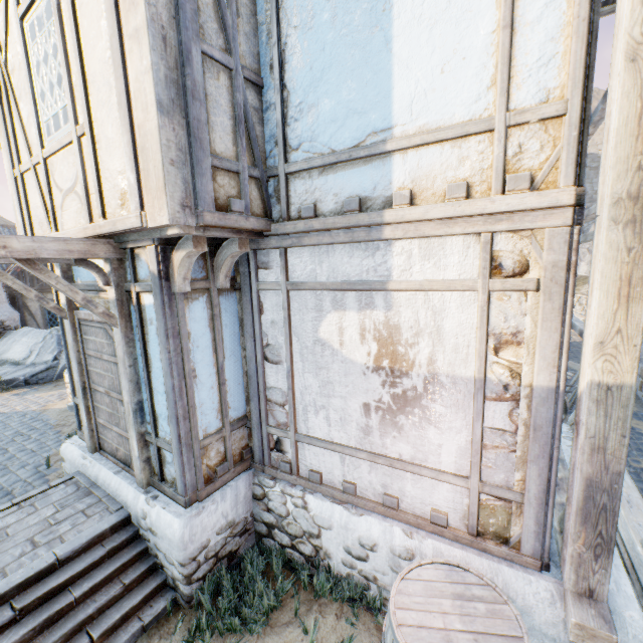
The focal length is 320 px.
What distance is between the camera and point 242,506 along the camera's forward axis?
4.01 meters

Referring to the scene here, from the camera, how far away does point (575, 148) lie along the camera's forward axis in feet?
7.17

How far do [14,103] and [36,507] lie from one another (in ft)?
16.7

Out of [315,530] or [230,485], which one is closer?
[315,530]

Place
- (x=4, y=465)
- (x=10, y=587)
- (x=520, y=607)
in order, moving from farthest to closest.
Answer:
1. (x=4, y=465)
2. (x=10, y=587)
3. (x=520, y=607)

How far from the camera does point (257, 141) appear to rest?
3326 millimetres

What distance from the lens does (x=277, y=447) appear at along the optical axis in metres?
4.06

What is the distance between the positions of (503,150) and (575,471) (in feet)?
8.04

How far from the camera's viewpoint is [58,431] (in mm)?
7594

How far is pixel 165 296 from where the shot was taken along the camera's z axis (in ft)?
10.6

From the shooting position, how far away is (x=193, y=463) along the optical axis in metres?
3.62

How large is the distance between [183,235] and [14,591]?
373 cm

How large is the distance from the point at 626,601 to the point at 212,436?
394 cm

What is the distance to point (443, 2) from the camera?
8.02 ft

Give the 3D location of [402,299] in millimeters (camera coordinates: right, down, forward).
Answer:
(749, -200, 2977)

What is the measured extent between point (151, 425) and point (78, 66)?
368cm

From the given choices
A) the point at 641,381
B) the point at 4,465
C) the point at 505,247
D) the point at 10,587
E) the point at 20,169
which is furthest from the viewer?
the point at 641,381

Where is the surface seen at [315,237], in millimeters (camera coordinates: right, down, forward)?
(-56, -849, 3252)

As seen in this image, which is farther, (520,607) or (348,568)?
(348,568)

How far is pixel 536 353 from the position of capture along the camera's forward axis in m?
2.49

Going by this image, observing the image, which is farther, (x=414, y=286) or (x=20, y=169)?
(x=20, y=169)

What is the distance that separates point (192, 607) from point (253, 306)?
3.35 m

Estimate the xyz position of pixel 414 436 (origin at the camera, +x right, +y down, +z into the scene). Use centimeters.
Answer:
(91, 112, 314)
